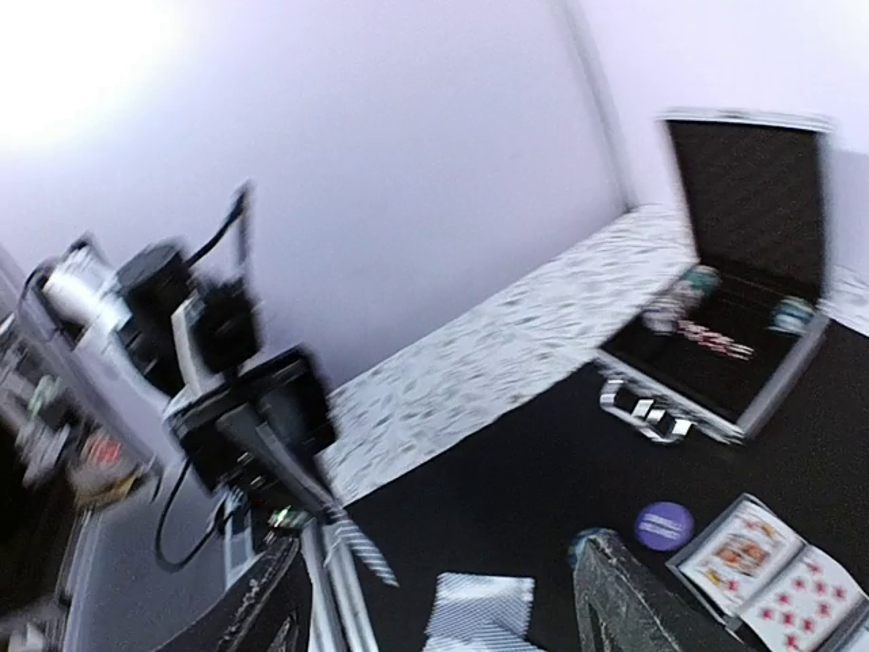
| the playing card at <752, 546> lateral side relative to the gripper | right |
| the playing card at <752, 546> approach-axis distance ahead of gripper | 11.2 centimeters |
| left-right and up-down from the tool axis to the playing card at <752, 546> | 24.8 centimeters right, 19.0 centimeters down |
